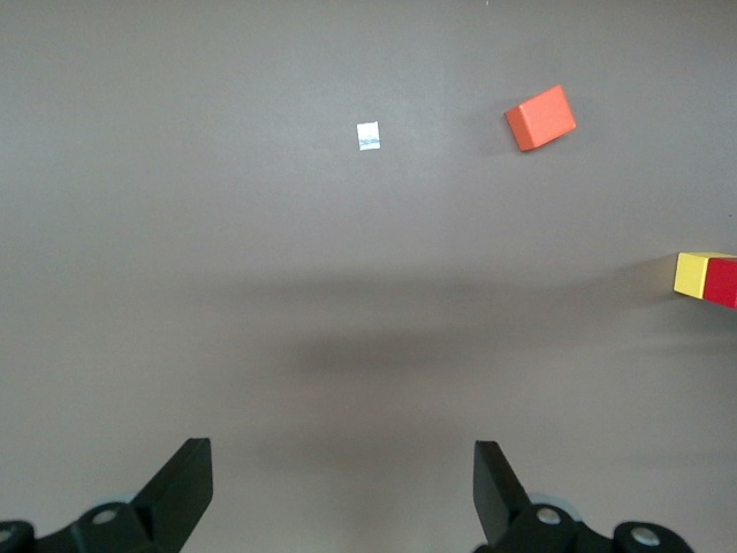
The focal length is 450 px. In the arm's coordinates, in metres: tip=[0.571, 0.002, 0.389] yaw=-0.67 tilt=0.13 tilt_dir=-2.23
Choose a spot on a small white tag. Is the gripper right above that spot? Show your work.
Small white tag: pixel (370, 141)
Going straight down, the gripper lands at: (363, 261)
Offset right in the image ≈ 0.012 m
Offset up in the image ≈ 0.141 m
Image right, in the arm's axes = (cos(yaw), sin(yaw)) = (cos(-0.67), sin(-0.67)) = (0.784, -0.621)
Image up, in the arm's axes = (-sin(yaw), cos(yaw)) = (0.621, 0.784)
Move = offset right · image right + offset up · image up = 0.012 · (0.784, -0.621) + 0.141 · (0.621, 0.784) = (0.097, 0.103) m
New position = tip + move = (0.571, 0.002) + (0.097, 0.103) = (0.668, 0.105) m
Distance to move = √(0.097² + 0.103²) = 0.141 m
Lined up (within 0.02 m)? 0.141 ≥ 0.02, so no
